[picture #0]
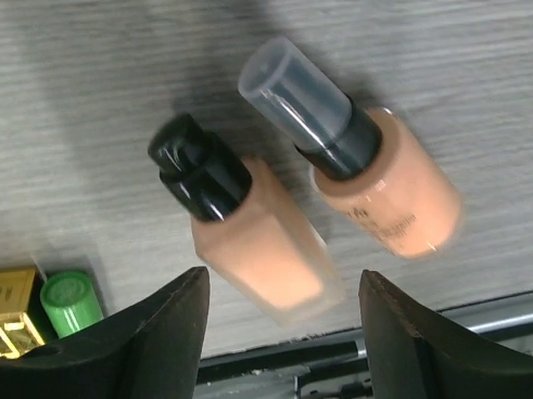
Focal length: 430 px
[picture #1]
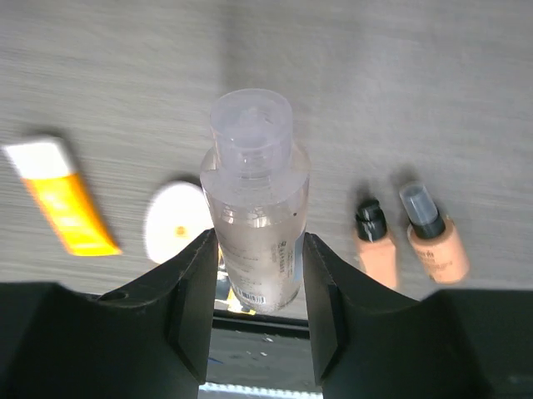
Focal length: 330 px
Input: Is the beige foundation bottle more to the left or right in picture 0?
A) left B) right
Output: B
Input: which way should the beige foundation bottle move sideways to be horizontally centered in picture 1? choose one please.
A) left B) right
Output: A
